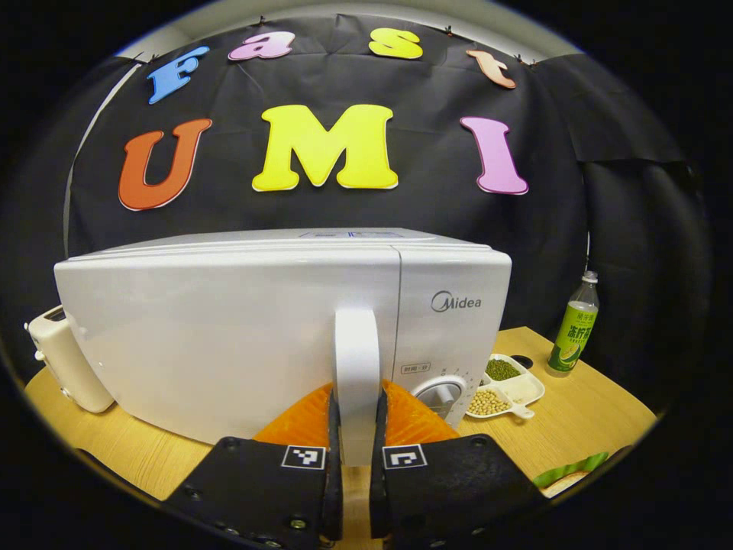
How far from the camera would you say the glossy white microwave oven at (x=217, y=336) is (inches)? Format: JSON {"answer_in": 5.1}
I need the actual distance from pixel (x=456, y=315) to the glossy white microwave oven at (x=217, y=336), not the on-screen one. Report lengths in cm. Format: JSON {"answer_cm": 15.1}
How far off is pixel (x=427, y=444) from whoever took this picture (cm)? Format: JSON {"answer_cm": 6.6}
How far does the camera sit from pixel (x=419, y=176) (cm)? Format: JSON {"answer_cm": 55.4}
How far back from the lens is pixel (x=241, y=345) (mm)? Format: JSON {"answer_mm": 132}
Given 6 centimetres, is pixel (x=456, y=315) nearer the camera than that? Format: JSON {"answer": false}
